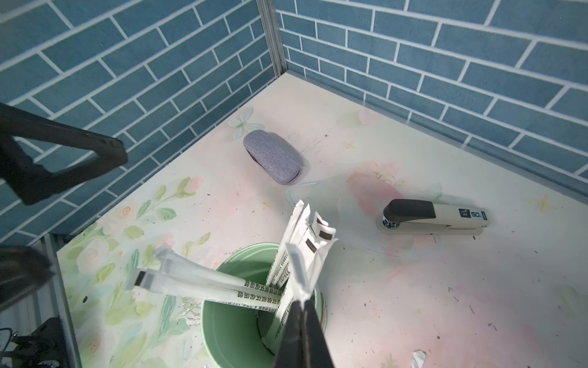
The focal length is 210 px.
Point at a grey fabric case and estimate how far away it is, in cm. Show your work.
Location: (276, 160)
Edges: (261, 166), (281, 146)
Span in pixels = sqrt((281 - 261)**2 + (166 - 146)**2) = 28 px
Real span ~ 5.7 cm
Distance = focal length * real span / span in pixels = 210 * 5.7 / 28 = 42.8 cm
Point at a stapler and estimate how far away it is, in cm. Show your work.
Location: (411, 216)
Edges: (382, 216), (486, 217)
Span in pixels = sqrt((486 - 382)**2 + (217 - 216)**2) = 104 px
Real span ~ 15.0 cm
Distance = focal length * real span / span in pixels = 210 * 15.0 / 104 = 30.3 cm
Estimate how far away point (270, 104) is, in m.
0.575
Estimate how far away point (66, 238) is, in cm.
48.7
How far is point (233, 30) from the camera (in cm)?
53.4
